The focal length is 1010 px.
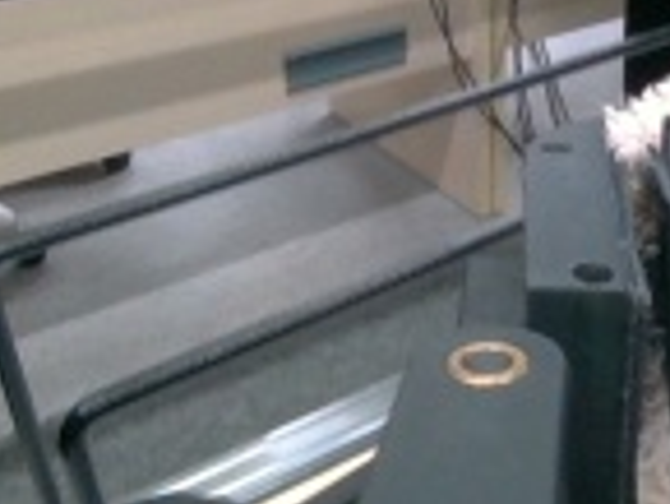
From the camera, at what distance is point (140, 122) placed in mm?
1458

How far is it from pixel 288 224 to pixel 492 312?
1.829 meters

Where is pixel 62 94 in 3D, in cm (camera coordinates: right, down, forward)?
(-34.7, -20.9, 138.6)

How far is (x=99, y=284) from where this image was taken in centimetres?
178.9

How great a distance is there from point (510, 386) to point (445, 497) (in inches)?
0.47

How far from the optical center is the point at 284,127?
2.211 m

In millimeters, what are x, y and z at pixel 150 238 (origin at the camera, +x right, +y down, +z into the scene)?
(-319, -30, 1902)

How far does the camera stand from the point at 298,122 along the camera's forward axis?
221.4 cm

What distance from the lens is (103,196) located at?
6.513ft

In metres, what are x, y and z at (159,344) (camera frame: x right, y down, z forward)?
(-0.257, 0.137, 1.637)

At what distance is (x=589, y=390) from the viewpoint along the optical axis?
0.263 ft

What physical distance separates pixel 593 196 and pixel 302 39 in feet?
4.766

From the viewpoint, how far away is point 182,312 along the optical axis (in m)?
1.702

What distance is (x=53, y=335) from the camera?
1.674 meters

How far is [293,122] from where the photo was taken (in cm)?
221.5
